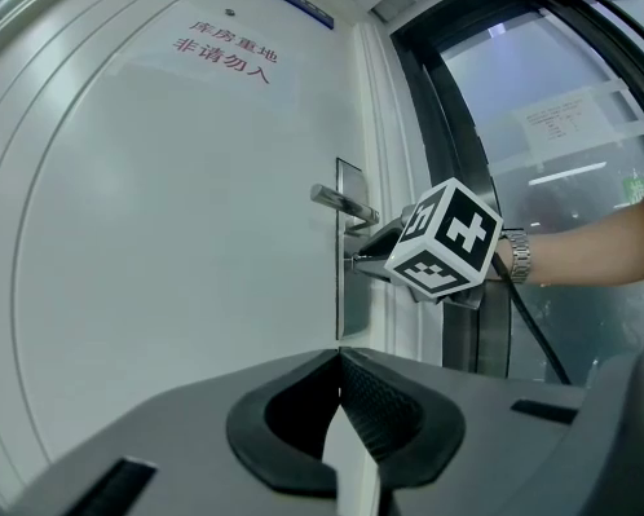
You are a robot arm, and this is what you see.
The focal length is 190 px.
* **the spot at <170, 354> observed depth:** 171 mm
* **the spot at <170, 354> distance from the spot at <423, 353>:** 465 mm
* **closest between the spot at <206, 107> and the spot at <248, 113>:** the spot at <206, 107>
